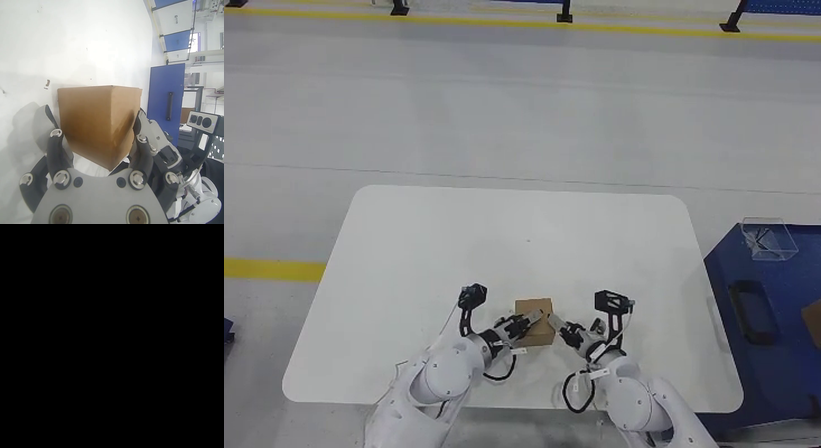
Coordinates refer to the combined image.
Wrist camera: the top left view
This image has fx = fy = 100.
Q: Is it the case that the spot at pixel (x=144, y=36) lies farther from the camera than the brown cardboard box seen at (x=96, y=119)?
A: Yep.
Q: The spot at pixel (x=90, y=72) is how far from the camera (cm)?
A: 17.3 cm.
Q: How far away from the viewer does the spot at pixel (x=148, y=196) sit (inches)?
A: 2.2 in.
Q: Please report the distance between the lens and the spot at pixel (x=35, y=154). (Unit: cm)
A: 10.5 cm.
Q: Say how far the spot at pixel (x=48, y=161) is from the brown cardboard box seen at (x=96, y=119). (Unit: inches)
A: 2.1 in.
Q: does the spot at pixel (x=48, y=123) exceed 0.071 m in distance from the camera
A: Yep.
